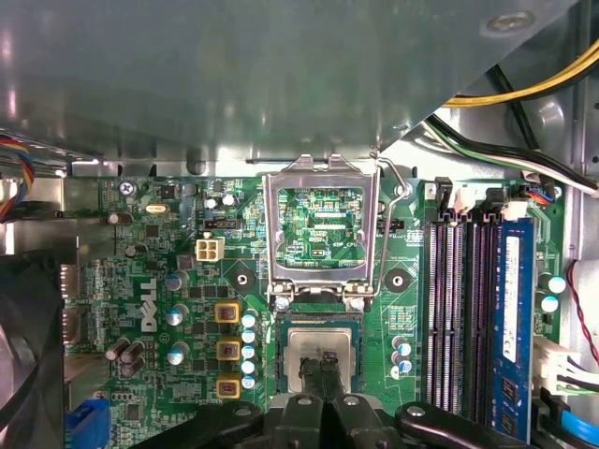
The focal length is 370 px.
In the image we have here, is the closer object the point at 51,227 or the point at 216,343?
the point at 51,227

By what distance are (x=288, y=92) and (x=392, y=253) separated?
0.386ft

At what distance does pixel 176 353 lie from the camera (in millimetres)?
173

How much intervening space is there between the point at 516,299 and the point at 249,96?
13.9 centimetres

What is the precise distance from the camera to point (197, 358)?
0.598ft

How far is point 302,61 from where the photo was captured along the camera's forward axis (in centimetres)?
6.3

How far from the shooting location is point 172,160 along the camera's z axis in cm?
18.1

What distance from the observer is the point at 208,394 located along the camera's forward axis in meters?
0.183

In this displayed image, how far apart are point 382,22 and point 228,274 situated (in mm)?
147

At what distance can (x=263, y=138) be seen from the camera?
0.131m

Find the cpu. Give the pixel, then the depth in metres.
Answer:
[322, 350], 0.175 metres

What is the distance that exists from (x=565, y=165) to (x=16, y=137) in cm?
22.2

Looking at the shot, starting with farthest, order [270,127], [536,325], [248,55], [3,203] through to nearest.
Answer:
[536,325] → [3,203] → [270,127] → [248,55]

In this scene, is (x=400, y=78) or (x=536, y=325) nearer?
(x=400, y=78)

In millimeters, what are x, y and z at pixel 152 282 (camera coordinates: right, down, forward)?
(-72, 27, 181)

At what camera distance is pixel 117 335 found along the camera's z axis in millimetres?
183

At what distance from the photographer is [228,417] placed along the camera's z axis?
9.5 centimetres

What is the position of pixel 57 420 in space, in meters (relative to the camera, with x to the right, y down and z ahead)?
(-0.087, 0.069, 0.131)
